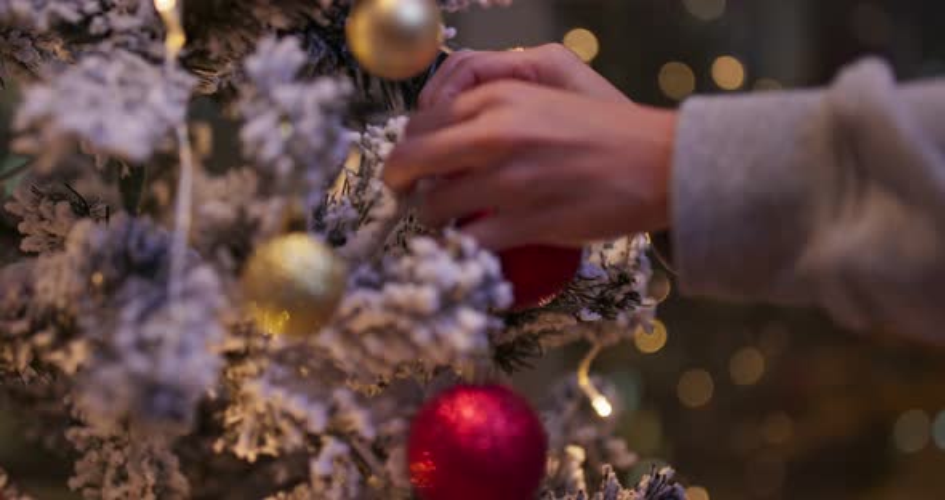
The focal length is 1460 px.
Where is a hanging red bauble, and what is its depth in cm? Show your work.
Pixel: (535, 271)
Opposite edges: (460, 225), (569, 282)
Span in the image = sqrt((569 - 460)^2 + (282 - 225)^2) = 123 px
Physical span ≈ 6.4 cm
Distance from the camera = focal length * physical span / span in the image = 1460 * 6.4 / 123 = 76.0 cm
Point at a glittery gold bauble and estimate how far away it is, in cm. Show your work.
Pixel: (293, 284)
Opposite edges: (257, 321), (330, 249)
Span in the image = sqrt((330 - 257)^2 + (321 - 249)^2) = 103 px
Physical span ≈ 4.7 cm
Distance from the camera = focal length * physical span / span in the image = 1460 * 4.7 / 103 = 66.6 cm
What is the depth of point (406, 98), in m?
0.87
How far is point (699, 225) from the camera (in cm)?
68.0
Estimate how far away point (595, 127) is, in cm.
69.6
